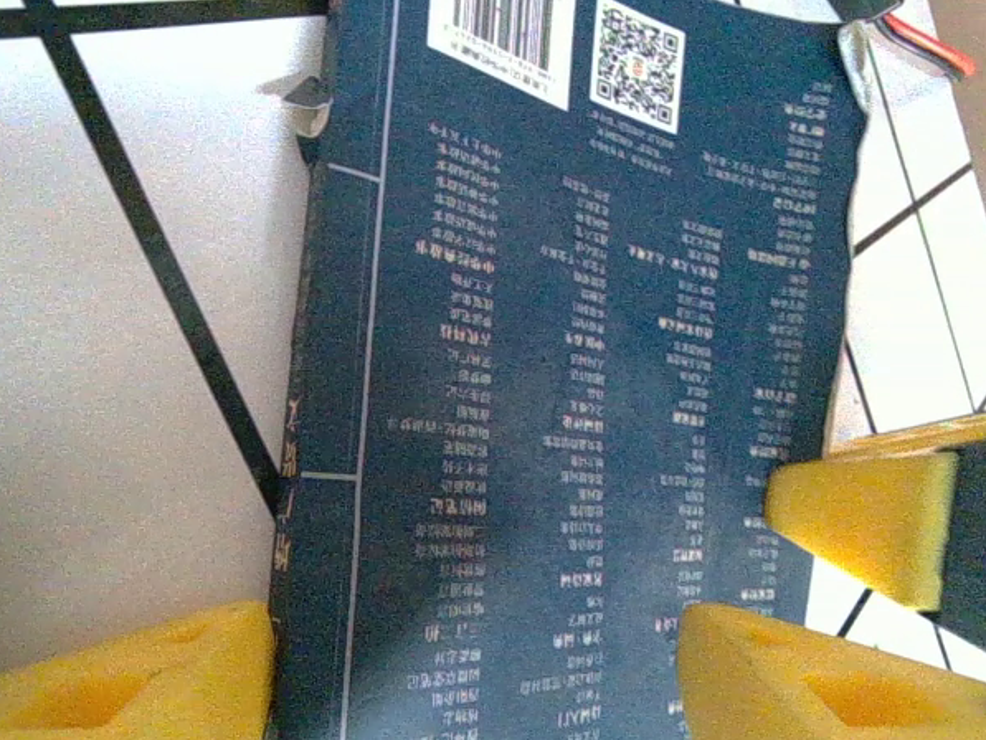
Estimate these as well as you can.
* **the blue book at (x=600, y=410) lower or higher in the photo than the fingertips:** higher
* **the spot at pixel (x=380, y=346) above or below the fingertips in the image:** above
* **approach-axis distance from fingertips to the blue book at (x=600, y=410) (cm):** 5
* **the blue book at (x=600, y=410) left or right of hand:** right
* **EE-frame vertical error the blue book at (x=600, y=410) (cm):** 1 up
